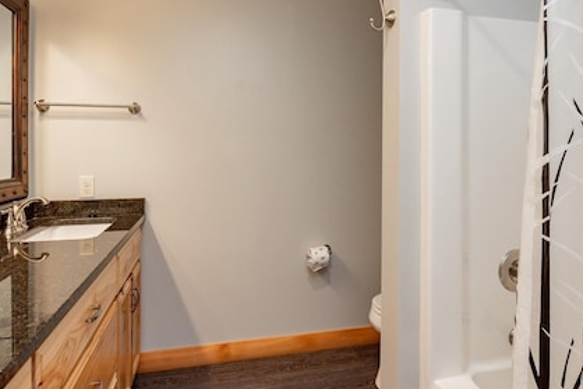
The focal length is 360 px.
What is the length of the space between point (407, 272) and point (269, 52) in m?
1.48

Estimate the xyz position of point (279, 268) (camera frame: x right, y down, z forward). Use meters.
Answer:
(-0.07, 0.44, 2.29)

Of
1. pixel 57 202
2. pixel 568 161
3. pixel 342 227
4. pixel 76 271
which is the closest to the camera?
pixel 568 161

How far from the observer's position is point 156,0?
1.97 m

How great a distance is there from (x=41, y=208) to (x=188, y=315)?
99 centimetres

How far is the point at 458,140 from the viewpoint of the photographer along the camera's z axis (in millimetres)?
1372

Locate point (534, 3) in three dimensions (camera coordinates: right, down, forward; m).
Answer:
(1.08, -0.85, 1.50)

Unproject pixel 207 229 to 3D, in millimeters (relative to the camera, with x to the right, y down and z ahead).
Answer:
(-497, 195, 2178)

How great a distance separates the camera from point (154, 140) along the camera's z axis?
81.2 inches

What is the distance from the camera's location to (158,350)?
2184 millimetres

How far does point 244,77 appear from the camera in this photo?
2.12 meters

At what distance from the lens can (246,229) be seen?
7.30 feet

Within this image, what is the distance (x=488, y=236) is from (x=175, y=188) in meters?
1.62

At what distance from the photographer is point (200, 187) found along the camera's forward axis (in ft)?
7.04

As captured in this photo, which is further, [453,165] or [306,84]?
[306,84]

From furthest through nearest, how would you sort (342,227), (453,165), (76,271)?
(342,227)
(453,165)
(76,271)

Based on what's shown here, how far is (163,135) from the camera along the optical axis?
2.07 metres

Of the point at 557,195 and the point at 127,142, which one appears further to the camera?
the point at 127,142

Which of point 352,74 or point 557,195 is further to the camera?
point 352,74

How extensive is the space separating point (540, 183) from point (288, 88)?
66.6 inches

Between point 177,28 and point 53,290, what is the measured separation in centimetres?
158

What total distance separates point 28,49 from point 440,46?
6.61 feet

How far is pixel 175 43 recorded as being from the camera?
2.02 m
